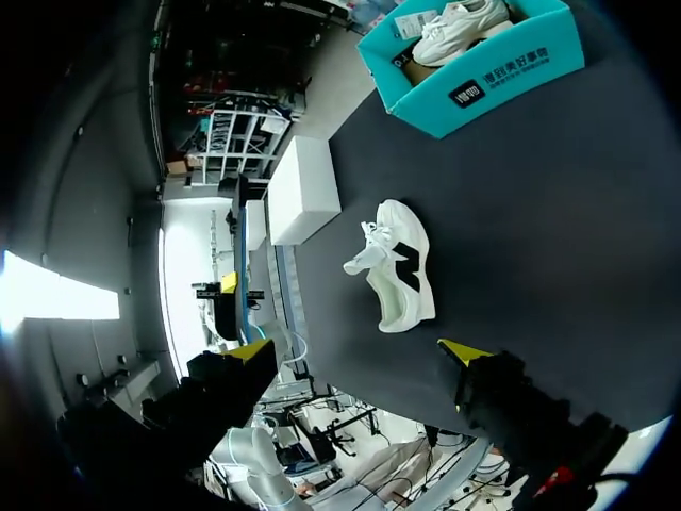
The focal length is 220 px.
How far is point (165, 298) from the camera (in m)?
3.32
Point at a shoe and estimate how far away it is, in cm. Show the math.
Location: (394, 256)
Edge pixels: (371, 222), (420, 320)
Apparent span = √((420 - 371)² + (320 - 222)²) = 110 px
Real span ≈ 23.9 cm
Depth = focal length · real span / apparent span = 220 · 23.9 / 110 = 47.8 cm
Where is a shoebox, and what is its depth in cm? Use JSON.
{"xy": [415, 100], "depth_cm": 28.4}
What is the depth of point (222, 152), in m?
3.14
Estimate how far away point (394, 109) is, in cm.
30.4
